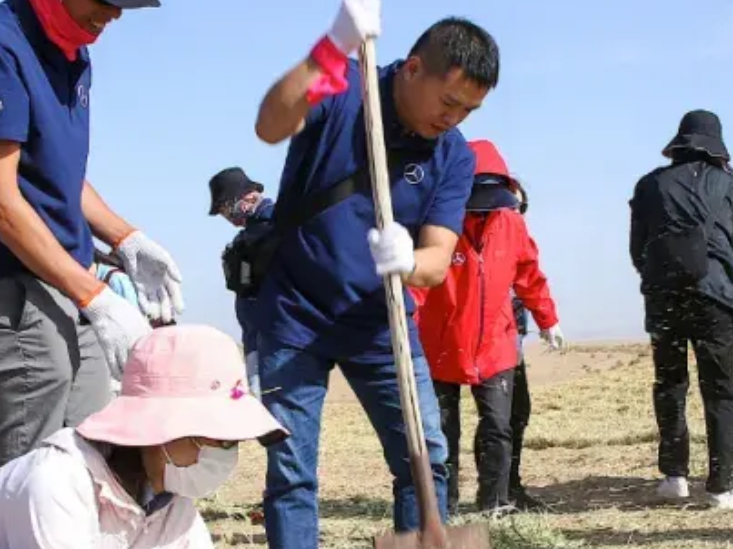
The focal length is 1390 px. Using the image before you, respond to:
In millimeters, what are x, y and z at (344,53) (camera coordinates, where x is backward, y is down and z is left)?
(-4195, -658, 64)

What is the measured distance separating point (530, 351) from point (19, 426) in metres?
24.8

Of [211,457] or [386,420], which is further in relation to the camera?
[386,420]

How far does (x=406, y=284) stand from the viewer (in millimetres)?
4380

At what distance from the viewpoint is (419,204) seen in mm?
4539

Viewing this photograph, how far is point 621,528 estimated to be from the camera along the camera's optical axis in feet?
21.6

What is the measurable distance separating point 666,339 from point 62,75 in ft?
14.0

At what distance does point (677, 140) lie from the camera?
7406 mm

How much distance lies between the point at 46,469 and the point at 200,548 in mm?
466

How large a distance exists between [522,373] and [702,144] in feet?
5.11

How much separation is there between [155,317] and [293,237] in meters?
0.58

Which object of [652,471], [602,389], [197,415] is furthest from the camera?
[602,389]

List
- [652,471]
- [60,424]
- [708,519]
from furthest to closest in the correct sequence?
[652,471] > [708,519] > [60,424]

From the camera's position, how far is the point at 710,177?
7383 mm

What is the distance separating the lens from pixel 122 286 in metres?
4.33

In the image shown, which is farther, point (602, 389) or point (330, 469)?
point (602, 389)

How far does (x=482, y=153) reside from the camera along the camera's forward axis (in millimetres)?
7039

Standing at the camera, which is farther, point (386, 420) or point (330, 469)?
point (330, 469)

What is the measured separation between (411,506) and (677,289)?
289cm

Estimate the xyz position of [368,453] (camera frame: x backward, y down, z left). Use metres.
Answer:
(-11.13, 1.44, -0.02)

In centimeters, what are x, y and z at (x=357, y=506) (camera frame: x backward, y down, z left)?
(-787, 132, 5)

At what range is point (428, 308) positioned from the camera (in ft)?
23.1

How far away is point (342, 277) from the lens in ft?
14.2
